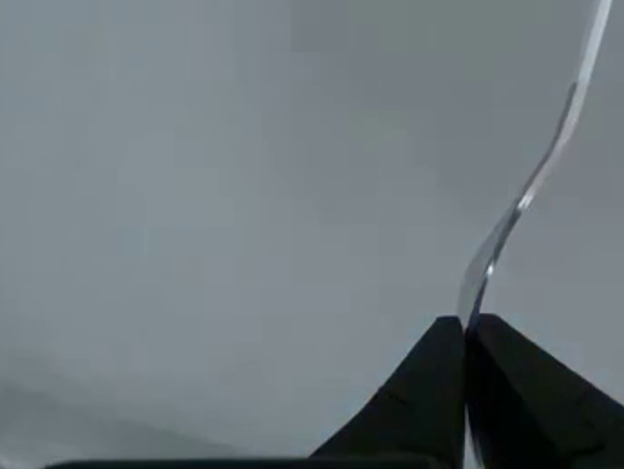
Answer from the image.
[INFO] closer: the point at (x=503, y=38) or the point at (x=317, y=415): the point at (x=503, y=38)
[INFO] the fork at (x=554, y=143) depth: 17 cm
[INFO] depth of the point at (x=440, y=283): 20 cm
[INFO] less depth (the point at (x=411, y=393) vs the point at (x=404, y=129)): the point at (x=411, y=393)
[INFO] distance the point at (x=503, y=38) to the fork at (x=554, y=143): 4 cm
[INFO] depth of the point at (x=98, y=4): 19 cm
